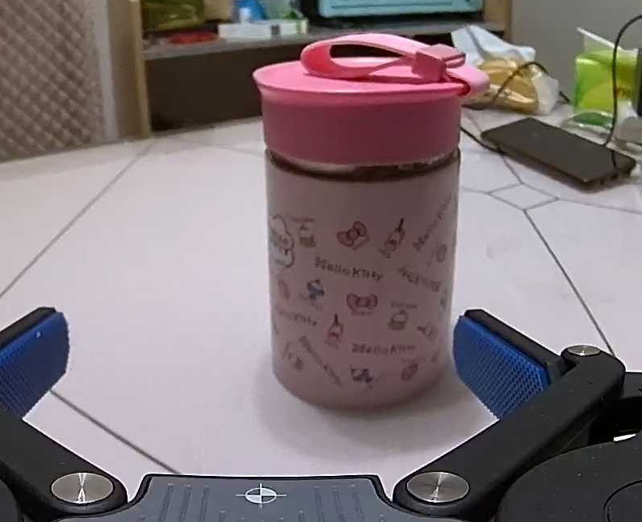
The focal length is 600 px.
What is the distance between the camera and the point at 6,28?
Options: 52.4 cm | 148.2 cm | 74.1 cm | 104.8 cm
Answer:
104.8 cm
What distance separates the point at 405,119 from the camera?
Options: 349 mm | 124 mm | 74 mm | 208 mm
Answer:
208 mm
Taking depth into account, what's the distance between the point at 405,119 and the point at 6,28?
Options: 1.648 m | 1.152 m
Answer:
1.152 m
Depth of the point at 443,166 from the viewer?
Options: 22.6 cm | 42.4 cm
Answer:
22.6 cm
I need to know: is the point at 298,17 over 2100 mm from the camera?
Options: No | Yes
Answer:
No
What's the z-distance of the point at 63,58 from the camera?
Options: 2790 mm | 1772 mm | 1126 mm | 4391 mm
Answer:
1126 mm
